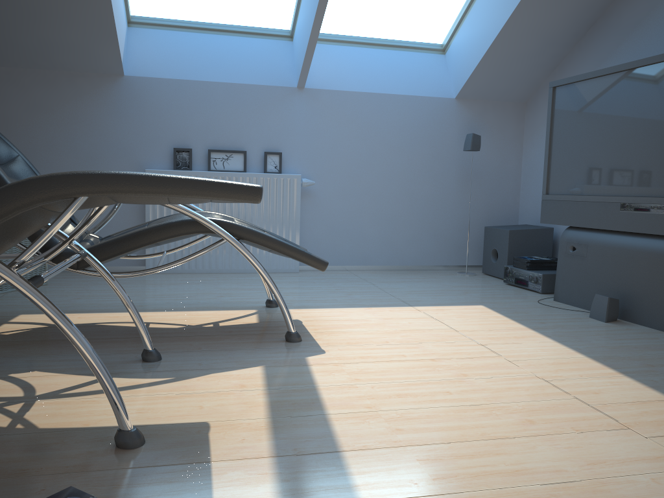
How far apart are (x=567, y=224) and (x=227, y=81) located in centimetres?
274

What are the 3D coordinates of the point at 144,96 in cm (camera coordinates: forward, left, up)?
(441, 144, 117)

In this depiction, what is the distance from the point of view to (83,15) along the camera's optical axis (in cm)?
378

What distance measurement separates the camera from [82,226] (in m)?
2.08

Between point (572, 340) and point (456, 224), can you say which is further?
point (456, 224)

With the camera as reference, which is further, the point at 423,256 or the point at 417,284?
the point at 423,256

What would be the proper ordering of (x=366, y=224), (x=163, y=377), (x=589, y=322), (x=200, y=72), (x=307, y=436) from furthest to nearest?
(x=366, y=224) > (x=200, y=72) > (x=589, y=322) > (x=163, y=377) > (x=307, y=436)

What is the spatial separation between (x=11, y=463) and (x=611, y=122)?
337 centimetres

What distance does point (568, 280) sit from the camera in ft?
12.0

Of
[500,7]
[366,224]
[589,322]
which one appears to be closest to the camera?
[589,322]

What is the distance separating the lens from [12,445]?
1.49 meters

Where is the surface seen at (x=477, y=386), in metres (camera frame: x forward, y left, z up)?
(2.05, -0.52, -0.49)

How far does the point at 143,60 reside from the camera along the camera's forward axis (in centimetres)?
446

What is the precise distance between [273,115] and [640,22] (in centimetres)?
269

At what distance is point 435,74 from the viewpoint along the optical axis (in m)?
5.06

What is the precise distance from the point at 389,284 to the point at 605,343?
1.76 m

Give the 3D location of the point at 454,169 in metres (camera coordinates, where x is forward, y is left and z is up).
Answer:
(5.06, -1.07, 0.70)

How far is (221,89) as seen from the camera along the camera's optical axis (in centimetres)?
453

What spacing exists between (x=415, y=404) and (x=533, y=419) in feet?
1.19

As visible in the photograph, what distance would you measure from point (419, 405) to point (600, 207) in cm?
221

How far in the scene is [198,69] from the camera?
454 centimetres

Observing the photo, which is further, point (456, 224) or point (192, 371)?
point (456, 224)

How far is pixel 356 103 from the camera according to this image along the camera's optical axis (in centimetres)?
479
